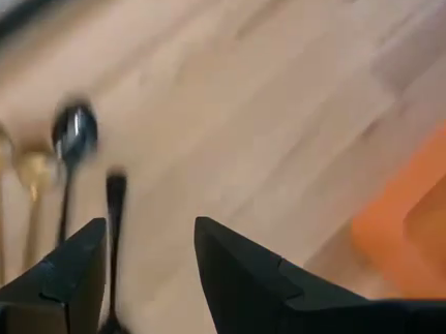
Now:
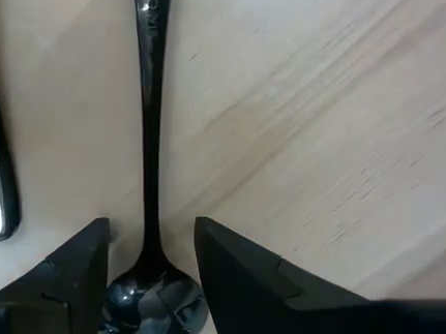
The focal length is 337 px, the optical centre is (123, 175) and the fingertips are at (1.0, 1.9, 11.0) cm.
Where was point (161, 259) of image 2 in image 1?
[117, 325]
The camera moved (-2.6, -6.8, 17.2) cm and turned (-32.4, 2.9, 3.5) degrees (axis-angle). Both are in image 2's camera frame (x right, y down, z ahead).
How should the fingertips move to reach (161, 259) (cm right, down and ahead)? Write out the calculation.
Match in image 1: (117, 325)
Lens distortion: small
Corrected for the turn = (117, 325) rotated by (32.4, -2.9, -3.5) degrees = (103, 126)
Parallax in y = 126 - 259 = -133 px
Pixels from centre = 126 - 175 = -49 px
Depth = (focal length · move down - pixels from centre · move ahead) / parallax = (337 · (-6.8) - (-49) · 17.2) / (-133) = (-2291.6 - (-842.8)) / (-133) = -1448.8 / (-133) = 10.9 cm
Right of the camera = (x - centre x) · depth / focal length = (161 - 123) · 10.9 / 337 = 1.2 cm
Down from the camera = (y - centre y) · depth / focal length = (259 - 175) · 10.9 / 337 = 2.7 cm
Offset = (right, down, depth) - fingertips = (1.2, 2.7, 10.9) - (1.0, 1.9, 11.0) = (0.2, 0.8, -0.1) cm
Is that point where the fingertips would close? yes
